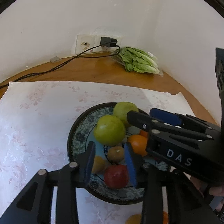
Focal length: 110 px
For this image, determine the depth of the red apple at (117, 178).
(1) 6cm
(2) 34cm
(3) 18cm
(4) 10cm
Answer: 4
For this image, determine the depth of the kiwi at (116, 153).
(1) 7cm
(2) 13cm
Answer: 2
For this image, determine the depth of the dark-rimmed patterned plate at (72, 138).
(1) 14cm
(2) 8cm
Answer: 1
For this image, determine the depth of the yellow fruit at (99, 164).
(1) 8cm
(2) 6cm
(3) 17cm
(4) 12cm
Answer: 4
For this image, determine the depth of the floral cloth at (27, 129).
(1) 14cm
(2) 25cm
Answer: 1
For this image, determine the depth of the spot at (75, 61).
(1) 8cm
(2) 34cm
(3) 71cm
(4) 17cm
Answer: 2
